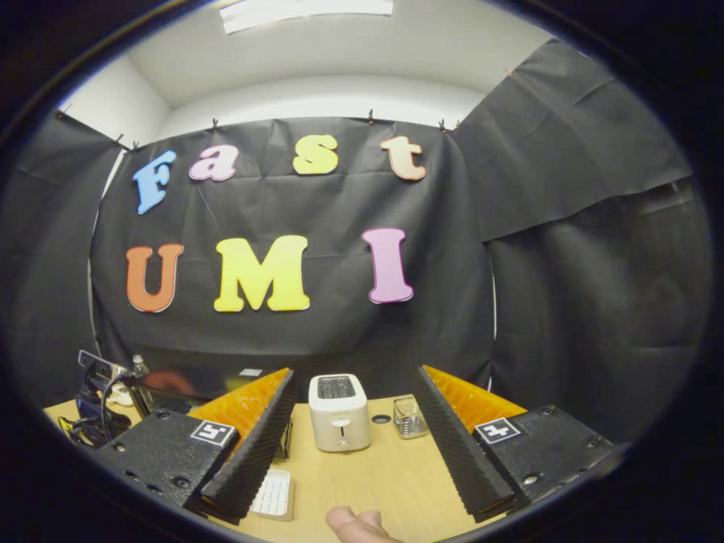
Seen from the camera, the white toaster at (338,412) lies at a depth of 41.4 centimetres.
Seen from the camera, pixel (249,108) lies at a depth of 93.7 centimetres.
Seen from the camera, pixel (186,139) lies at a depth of 82.7 centimetres.
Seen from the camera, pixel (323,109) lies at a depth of 102.2 centimetres.
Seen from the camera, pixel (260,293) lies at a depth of 81.6 centimetres.
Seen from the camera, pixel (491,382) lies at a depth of 83.3 centimetres.
